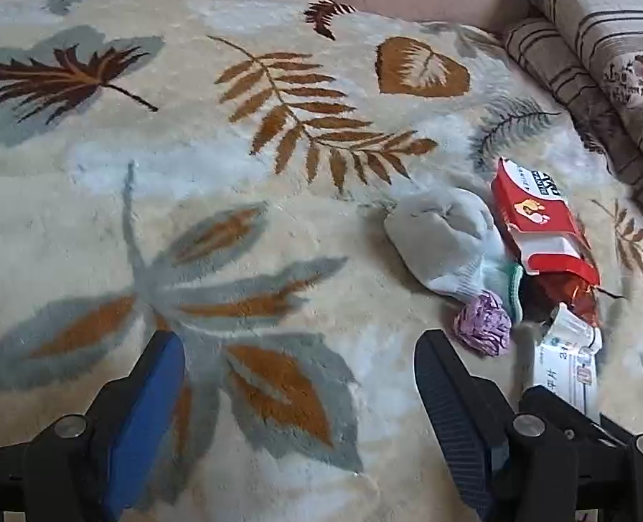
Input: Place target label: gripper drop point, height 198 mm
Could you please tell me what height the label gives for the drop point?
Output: The label gives a drop point height of 198 mm.
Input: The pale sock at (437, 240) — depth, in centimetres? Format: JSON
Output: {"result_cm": 21.2}
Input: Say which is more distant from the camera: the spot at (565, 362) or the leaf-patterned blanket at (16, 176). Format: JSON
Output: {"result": "spot at (565, 362)"}
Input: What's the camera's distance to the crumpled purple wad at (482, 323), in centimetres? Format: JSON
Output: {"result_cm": 21.3}
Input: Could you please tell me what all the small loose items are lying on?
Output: A leaf-patterned blanket
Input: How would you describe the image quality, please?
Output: Fairly soft, with slightly blurred detail
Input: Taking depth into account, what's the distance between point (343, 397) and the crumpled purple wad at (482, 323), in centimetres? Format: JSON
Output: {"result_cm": 8.3}
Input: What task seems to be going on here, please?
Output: A gripper seems to be getting ready to pick up small items scattered on a blanket.
